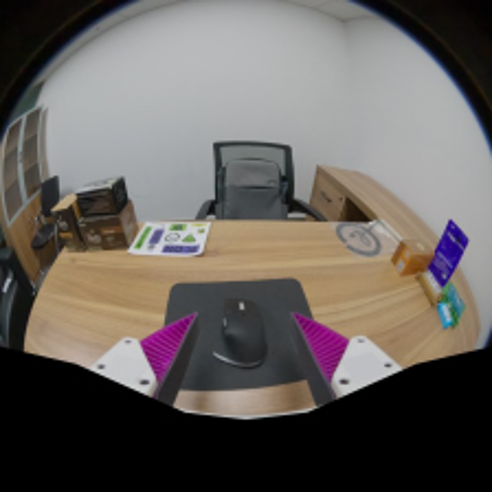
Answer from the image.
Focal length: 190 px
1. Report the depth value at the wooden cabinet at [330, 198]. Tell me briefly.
The wooden cabinet at [330, 198] sits 107.4 cm from the camera.
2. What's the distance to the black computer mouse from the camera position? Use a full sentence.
The distance from the camera to the black computer mouse is 23.6 cm.
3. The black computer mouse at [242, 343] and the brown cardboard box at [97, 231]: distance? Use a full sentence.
The direct distance between the black computer mouse at [242, 343] and the brown cardboard box at [97, 231] works out to 42.6 cm.
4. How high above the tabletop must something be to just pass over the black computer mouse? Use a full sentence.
The top of the black computer mouse is 4.9 cm above the tabletop.
